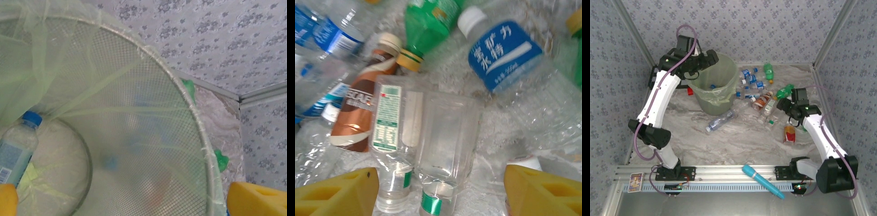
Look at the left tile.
* **the blue cap at (31, 118) left-right relation to gripper:** Left.
* **fingertip-to-pale-green translucent bin at (196, 126) distance:** 15.0 cm.
* **remaining stroke from the fingertips to the blue cap at (31, 118):** 25.9 cm.
